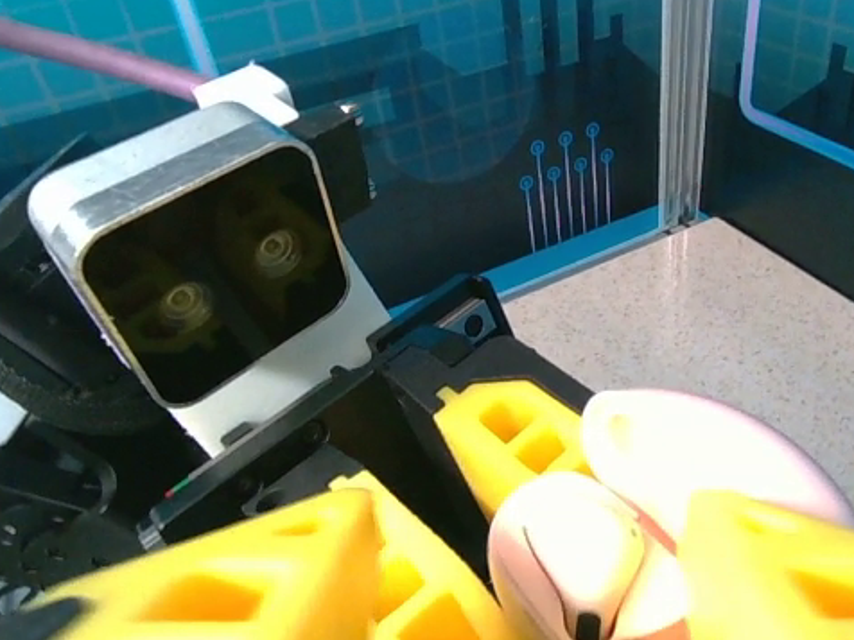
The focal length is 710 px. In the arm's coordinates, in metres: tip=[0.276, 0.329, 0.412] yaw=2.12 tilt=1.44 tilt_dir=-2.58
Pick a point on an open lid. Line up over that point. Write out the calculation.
Open lid: at (707, 452)
Where the gripper would land: (534, 548)
Gap right in the picture ~ 0.024 m
Gap up in the picture ~ 0.006 m
Picture right, in the arm's axes = (cos(yaw), sin(yaw)) = (cos(2.12), sin(2.12)) = (-0.522, 0.853)
Picture up, in the arm's axes = (-sin(yaw), cos(yaw)) = (-0.853, -0.522)
Move = gap right * picture right + gap up * picture up = 0.024 * (-0.522, 0.853) + 0.006 * (-0.853, -0.522) = (-0.018, 0.017) m
New position = tip + move = (0.276, 0.329) + (-0.018, 0.017) = (0.258, 0.346) m
Distance to move = sqrt((-0.018)**2 + 0.017**2) = 0.025 m
Lined up to begin with (within 0.02 m)? 0.025 >= 0.02, so no
